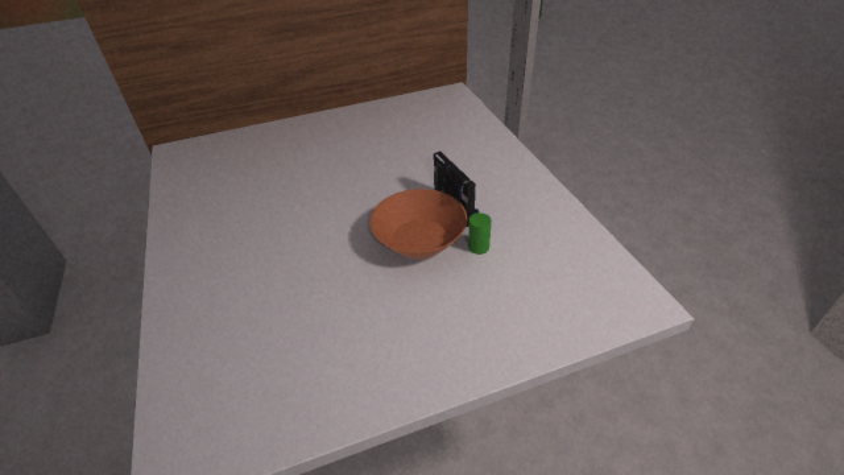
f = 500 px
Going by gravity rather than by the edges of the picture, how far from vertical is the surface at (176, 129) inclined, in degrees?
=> 0
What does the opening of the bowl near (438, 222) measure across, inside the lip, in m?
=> 0.16
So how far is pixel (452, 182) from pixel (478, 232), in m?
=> 0.12
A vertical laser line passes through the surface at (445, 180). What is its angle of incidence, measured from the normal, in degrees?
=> 90
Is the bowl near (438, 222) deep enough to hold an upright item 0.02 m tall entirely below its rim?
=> yep
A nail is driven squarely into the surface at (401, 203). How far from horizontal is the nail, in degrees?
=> 34
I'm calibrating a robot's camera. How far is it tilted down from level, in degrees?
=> 43
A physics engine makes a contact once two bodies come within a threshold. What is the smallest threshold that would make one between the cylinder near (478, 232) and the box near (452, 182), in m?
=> 0.04
